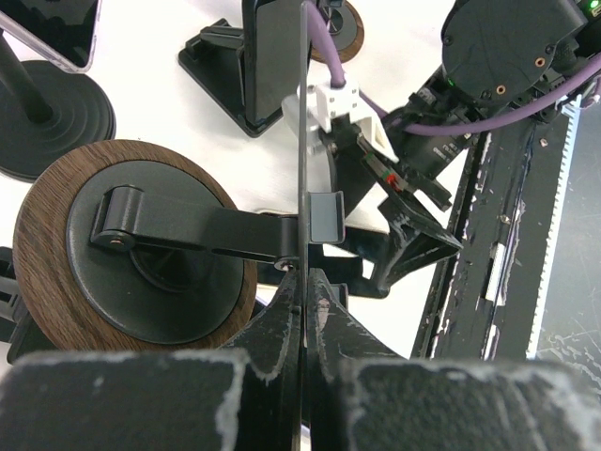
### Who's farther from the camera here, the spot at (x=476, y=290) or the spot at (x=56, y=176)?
The spot at (x=476, y=290)

